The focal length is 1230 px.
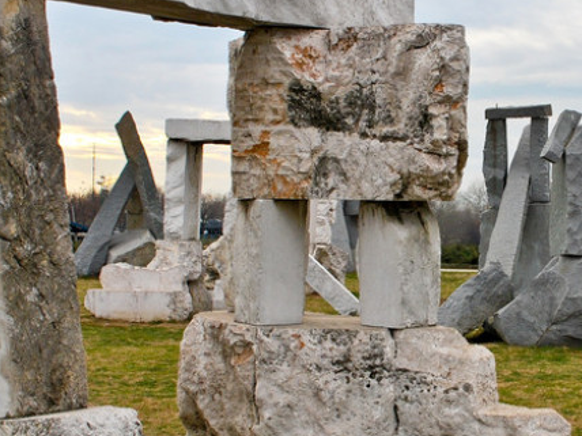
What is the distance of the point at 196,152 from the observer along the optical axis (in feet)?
55.6

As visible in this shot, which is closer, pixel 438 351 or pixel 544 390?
pixel 438 351

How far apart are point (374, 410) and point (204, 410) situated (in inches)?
41.9

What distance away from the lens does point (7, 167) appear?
17.1ft

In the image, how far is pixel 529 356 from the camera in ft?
38.7

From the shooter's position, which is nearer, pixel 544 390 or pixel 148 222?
pixel 544 390

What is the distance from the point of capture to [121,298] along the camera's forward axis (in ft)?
50.5

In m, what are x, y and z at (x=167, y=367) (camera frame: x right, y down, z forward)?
(-1.12, 1.37, 11.48)

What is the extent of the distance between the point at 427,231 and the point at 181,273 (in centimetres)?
935

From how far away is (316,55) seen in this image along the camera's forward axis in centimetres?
639

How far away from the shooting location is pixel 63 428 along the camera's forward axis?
513 cm

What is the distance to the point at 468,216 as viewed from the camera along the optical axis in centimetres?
4279

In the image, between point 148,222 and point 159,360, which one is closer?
point 159,360

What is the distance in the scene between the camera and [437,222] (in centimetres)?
653

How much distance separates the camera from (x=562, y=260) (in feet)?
42.8

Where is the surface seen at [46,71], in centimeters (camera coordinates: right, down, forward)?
(-103, -63, 538)

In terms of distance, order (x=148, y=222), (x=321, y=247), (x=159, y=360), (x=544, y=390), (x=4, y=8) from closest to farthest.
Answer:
(x=4, y=8), (x=544, y=390), (x=159, y=360), (x=321, y=247), (x=148, y=222)

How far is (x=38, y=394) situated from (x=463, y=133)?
7.88ft

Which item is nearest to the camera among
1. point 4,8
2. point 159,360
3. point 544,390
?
point 4,8

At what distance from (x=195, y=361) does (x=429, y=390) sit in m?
1.38

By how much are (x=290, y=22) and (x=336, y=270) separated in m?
12.7

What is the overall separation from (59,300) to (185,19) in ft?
5.28

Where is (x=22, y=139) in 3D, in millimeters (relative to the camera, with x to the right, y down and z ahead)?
(-1107, -328, 5261)
